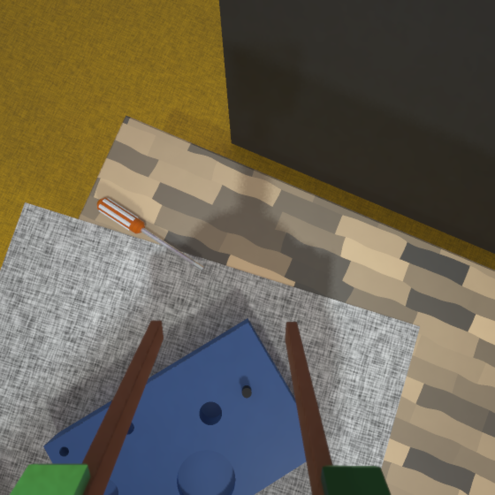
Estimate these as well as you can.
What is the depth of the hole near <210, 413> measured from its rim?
0.014 m
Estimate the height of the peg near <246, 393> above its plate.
0.006 m
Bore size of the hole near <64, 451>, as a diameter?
0.009 m
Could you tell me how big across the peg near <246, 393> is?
0.009 m
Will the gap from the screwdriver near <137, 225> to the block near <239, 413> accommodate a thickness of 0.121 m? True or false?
false
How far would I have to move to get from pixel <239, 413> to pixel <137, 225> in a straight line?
0.197 m
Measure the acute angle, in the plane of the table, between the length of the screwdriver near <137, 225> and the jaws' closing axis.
32°
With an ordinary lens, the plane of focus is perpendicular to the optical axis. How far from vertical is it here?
86°
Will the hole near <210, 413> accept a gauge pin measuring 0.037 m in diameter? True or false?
false
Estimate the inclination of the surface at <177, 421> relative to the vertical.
90°
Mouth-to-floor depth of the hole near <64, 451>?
0.009 m
